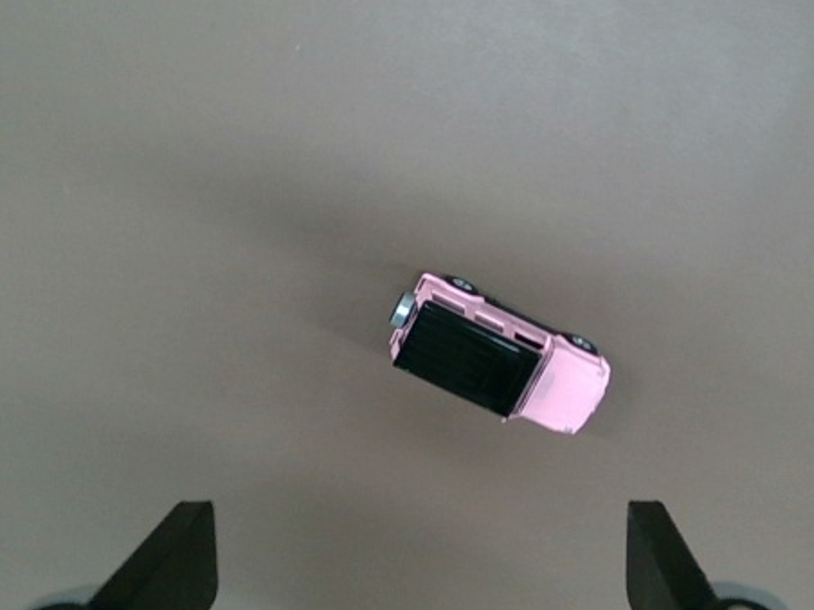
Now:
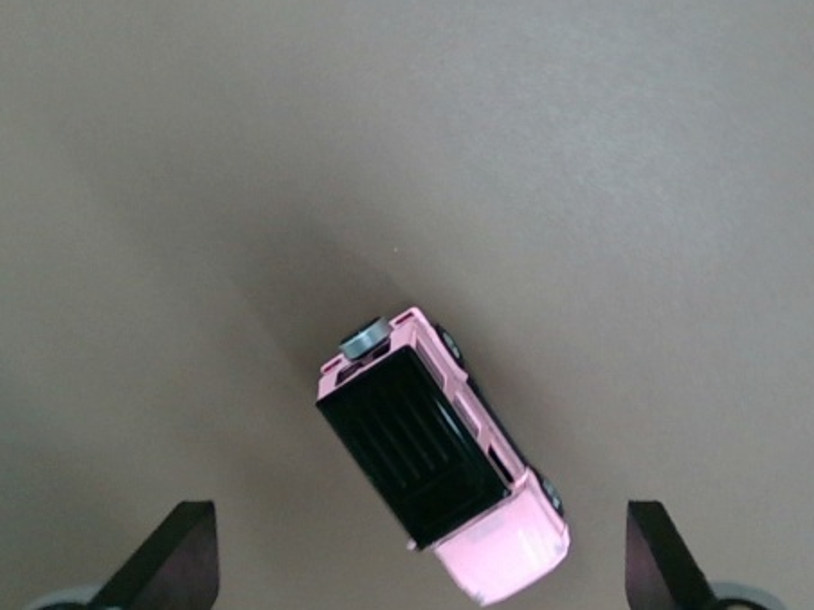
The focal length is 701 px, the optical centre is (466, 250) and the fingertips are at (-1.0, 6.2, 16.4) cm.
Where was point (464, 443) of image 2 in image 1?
[495, 340]
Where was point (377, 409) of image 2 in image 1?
[429, 348]
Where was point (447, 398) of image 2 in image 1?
[469, 319]
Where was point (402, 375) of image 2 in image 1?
[432, 320]
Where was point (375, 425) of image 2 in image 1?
[434, 358]
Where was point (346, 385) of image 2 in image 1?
[403, 345]
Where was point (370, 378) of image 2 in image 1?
[414, 333]
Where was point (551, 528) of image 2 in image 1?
[590, 364]
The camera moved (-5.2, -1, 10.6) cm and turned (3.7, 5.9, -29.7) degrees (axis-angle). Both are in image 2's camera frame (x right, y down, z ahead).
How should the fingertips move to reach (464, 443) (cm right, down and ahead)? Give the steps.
Same point in image 1: (495, 340)
Lens distortion: small
Without the rotation = (495, 340) rotated by (-3.7, -5.9, 29.7) degrees = (365, 369)
Shift in x = 365 - 464 = -99 px
Pixels from centre = 365 - 466 = -101 px
Depth = (focal length * move right - pixels from centre * move ahead) / shift = (701 * (-5.2) - (-101) * 10.6) / (-99) = (-3645.2 - (-1070.6)) / (-99) = -2574.6 / (-99) = 26.0 cm
Right of the camera = (x - centre x) * depth / focal length = (464 - 466) * 26.0 / 701 = -0.1 cm
Down from the camera = (y - centre y) * depth / focal length = (443 - 250) * 26.0 / 701 = 7.2 cm
From the fingertips = (right, down, depth) - fingertips = (-0.1, 7.2, 26.0) - (-1.0, 6.2, 16.4) = (0.9, 1.0, 9.6) cm
Between the fingers? no
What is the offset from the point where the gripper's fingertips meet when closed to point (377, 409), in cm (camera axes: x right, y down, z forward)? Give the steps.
Same point in image 1: (429, 348)
Lens distortion: small
Without the rotation = (429, 348) rotated by (-3.7, -5.9, 29.7) degrees = (302, 344)
Shift in x = 302 - 377 = -75 px
Pixels from centre = 302 - 466 = -164 px
Depth = (focal length * move right - pixels from centre * move ahead) / shift = (701 * (-5.2) - (-164) * 10.6) / (-75) = (-3645.2 - (-1738.4)) / (-75) = -1906.8 / (-75) = 25.4 cm
Right of the camera = (x - centre x) * depth / focal length = (377 - 466) * 25.4 / 701 = -3.2 cm
Down from the camera = (y - centre y) * depth / focal length = (409 - 250) * 25.4 / 701 = 5.8 cm
From the fingertips = (right, down, depth) - fingertips = (-3.2, 5.8, 25.4) - (-1.0, 6.2, 16.4) = (-2.2, -0.4, 9.0) cm
Between the fingers? no
